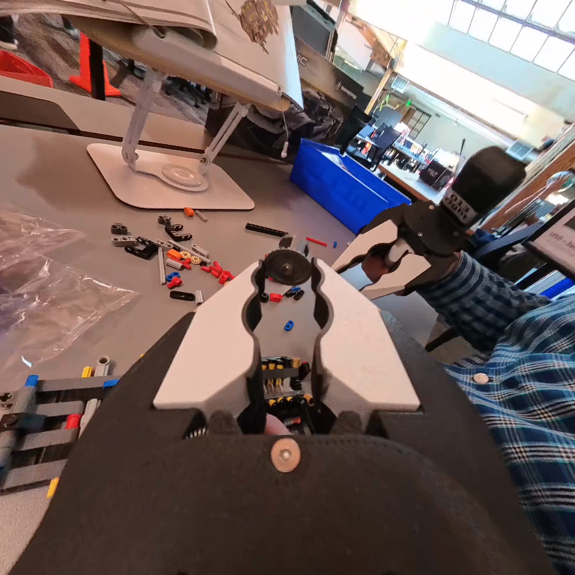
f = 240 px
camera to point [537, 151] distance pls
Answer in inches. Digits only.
191.7
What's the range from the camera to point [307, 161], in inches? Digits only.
24.0
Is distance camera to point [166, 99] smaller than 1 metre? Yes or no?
No.
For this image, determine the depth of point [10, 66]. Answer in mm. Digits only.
1553
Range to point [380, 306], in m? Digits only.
0.412
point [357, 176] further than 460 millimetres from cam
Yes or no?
Yes.
